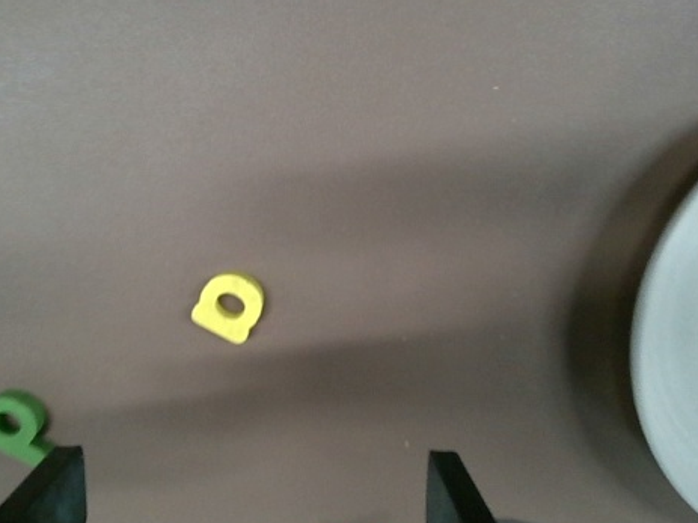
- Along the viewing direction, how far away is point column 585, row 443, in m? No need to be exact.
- Point column 585, row 443 sits about 0.26 meters away.
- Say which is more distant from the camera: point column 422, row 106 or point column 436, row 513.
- My answer is point column 422, row 106.
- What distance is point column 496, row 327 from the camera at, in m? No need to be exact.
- The camera is 0.25 meters from point column 496, row 327.
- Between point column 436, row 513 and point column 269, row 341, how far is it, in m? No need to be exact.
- Around 0.12 meters.
